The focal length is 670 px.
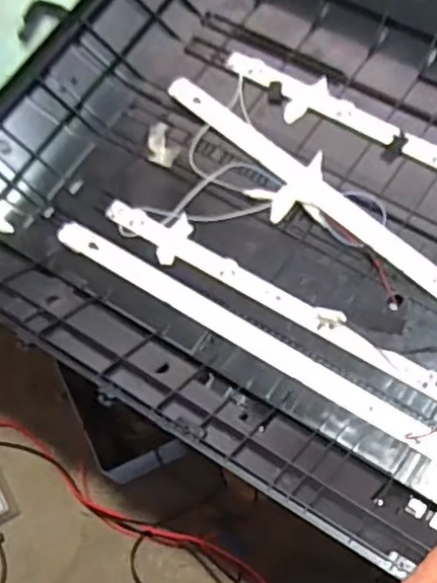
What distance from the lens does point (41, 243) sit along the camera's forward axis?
0.558 meters

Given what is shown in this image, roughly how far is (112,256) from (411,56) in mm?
283

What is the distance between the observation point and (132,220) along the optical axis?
21.65 inches

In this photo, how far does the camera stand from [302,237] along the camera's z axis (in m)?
0.516

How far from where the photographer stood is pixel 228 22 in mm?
630

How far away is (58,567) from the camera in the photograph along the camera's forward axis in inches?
28.20

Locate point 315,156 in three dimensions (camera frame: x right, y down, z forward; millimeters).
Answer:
(77, -99, 547)

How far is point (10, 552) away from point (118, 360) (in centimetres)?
39.0

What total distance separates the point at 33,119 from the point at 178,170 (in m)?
0.122

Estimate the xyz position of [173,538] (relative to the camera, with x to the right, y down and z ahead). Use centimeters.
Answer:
(-5.0, 27.0, 70.5)

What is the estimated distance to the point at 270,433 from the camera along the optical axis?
0.432 meters

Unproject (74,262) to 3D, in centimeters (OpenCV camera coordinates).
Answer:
(-10.7, -1.7, 54.4)

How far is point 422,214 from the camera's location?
0.505 m

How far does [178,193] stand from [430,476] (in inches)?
11.36

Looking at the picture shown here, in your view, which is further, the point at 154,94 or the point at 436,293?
the point at 154,94

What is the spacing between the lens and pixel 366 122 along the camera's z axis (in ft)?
1.810

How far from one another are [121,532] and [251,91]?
0.466 meters

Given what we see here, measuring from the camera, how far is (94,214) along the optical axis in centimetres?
56.2

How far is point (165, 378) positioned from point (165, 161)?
193mm

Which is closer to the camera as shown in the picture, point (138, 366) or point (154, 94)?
point (138, 366)
